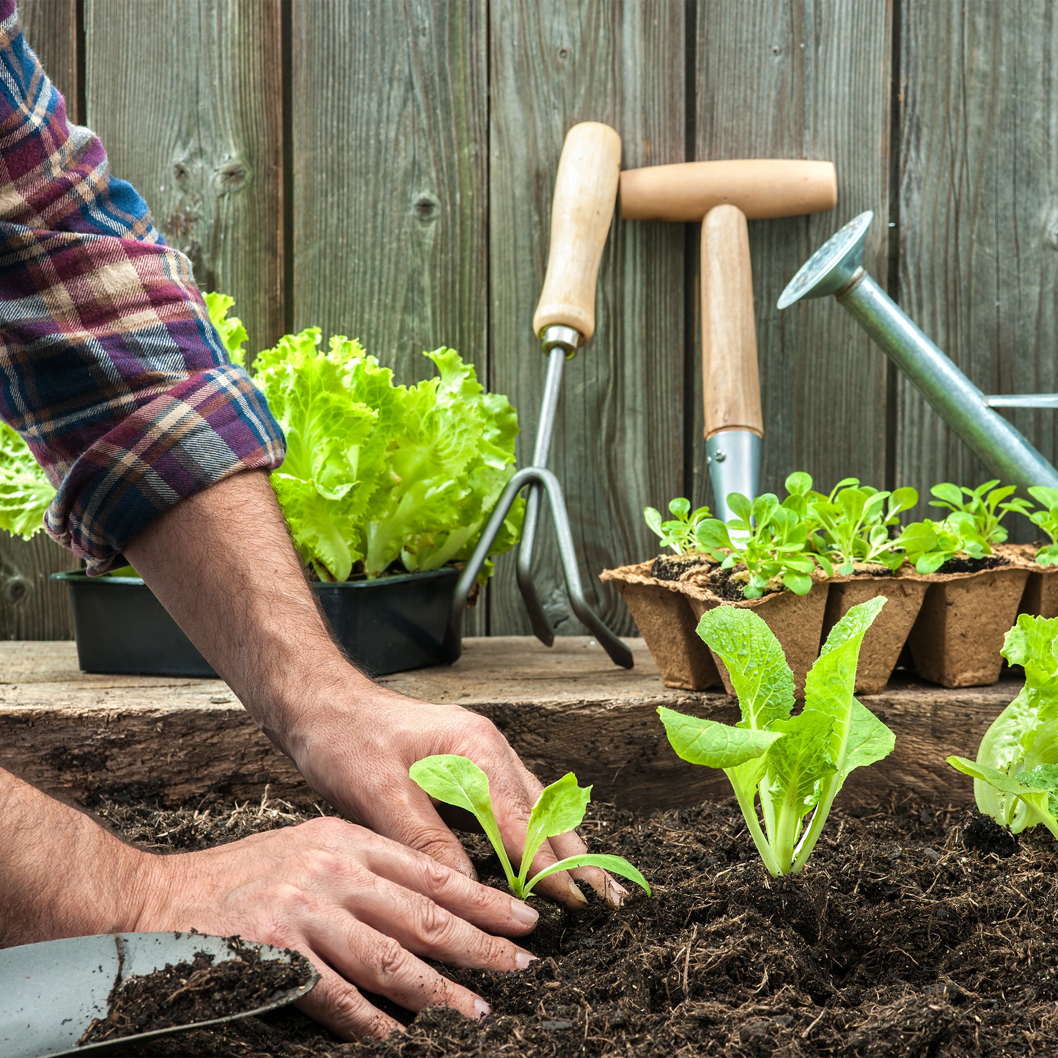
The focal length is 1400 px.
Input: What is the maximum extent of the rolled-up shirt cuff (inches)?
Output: About 4.9 in
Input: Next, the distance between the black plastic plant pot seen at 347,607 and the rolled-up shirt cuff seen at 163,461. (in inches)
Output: About 6.8 in
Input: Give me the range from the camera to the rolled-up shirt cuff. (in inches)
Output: About 27.3 in
